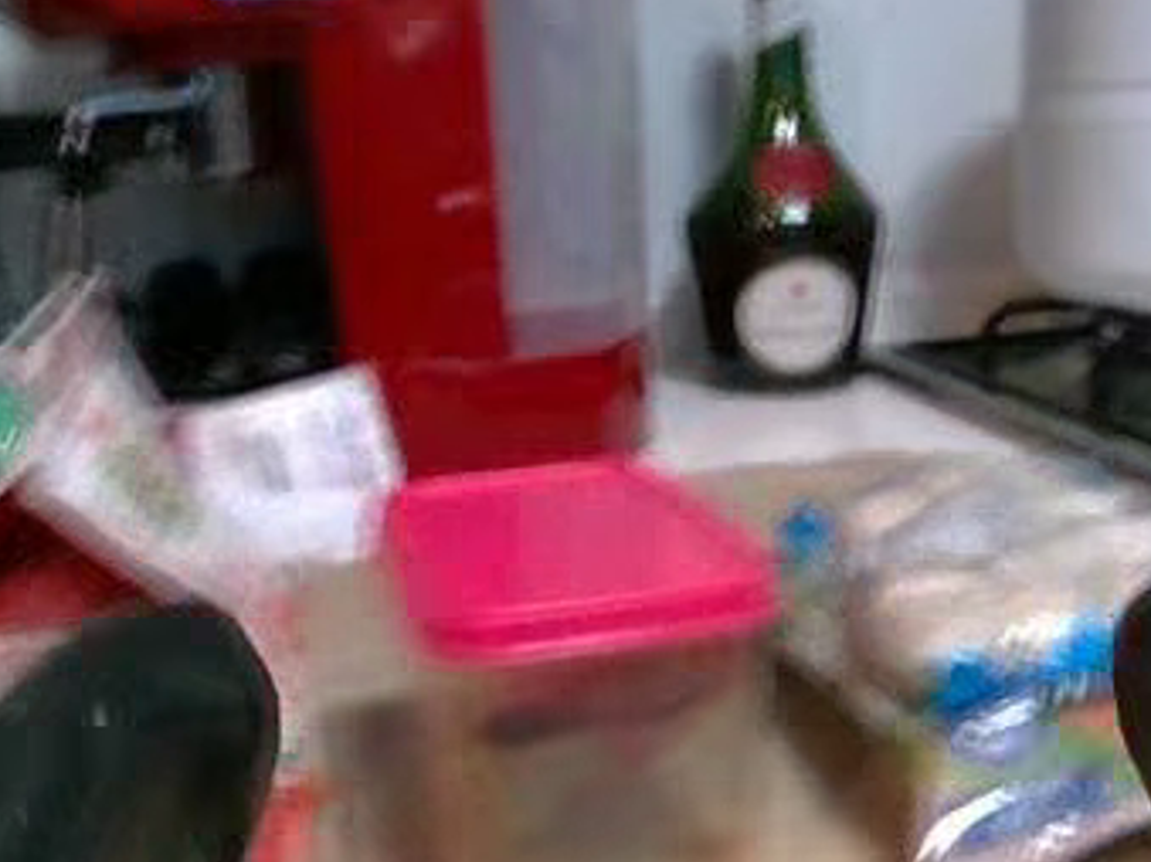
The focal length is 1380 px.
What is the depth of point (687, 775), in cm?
23.1
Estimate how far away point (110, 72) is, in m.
0.533
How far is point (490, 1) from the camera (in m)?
0.503
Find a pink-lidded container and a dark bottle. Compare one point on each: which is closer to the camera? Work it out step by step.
Pink-lidded container: at (589, 612), depth ≈ 21.8 cm
Dark bottle: at (786, 229), depth ≈ 65.9 cm
Comparison: 21.8 < 65.9
Closer: pink-lidded container
